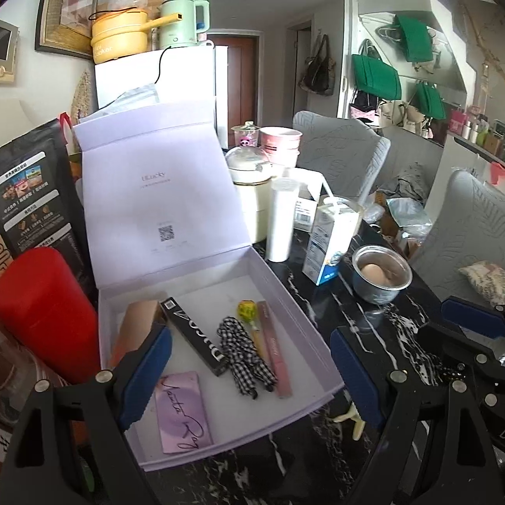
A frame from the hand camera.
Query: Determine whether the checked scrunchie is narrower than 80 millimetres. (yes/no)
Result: yes
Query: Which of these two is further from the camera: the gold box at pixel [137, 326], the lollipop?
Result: lollipop
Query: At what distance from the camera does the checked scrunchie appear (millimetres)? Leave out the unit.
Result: 249
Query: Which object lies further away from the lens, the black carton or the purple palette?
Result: black carton
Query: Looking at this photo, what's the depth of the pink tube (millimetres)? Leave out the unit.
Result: 263
